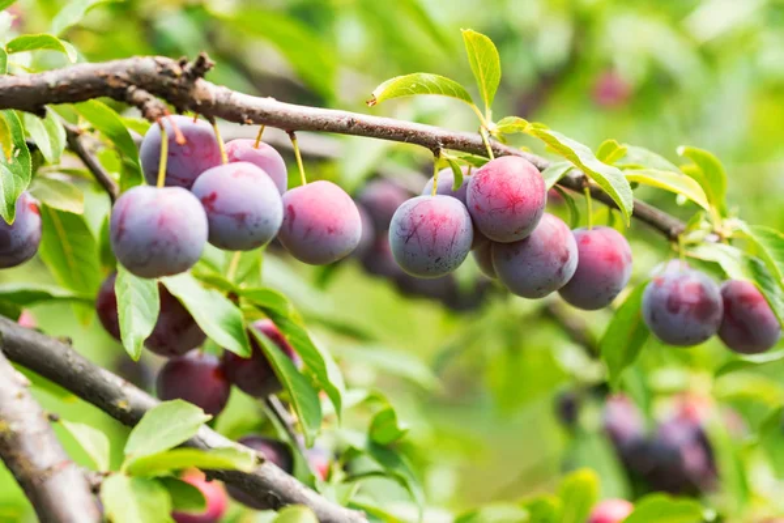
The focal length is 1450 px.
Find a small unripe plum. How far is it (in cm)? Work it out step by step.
Position in the image: (157, 230)
Edge pixels: (110, 233), (207, 228)
Span in the image = √((207 - 110)² + (233 - 228)²) = 97 px
Real span ≈ 3.3 cm
Depth = focal length · real span / span in the image = 1450 · 3.3 / 97 = 49.3 cm
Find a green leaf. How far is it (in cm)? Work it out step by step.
Position in the image: (192, 460)
Edge pixels: (128, 464), (255, 458)
Span in the image = √((255 - 128)² + (464 - 458)²) = 127 px
Real span ≈ 4.4 cm
Depth = focal length · real span / span in the image = 1450 · 4.4 / 127 = 50.2 cm
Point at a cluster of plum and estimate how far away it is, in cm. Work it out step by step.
Position in the image: (708, 310)
Edge pixels: (643, 294), (780, 330)
Span in the image = √((780 - 643)² + (330 - 294)²) = 142 px
Real span ≈ 6.2 cm
Depth = focal length · real span / span in the image = 1450 · 6.2 / 142 = 63.3 cm
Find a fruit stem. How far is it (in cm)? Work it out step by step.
Position in the image: (298, 156)
Edge pixels: (290, 131), (305, 183)
Span in the image = √((305 - 290)² + (183 - 131)²) = 54 px
Real span ≈ 2.0 cm
Depth = focal length · real span / span in the image = 1450 · 2.0 / 54 = 53.7 cm
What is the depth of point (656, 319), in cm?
63.8
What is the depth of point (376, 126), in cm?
53.5
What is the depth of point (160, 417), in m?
0.527
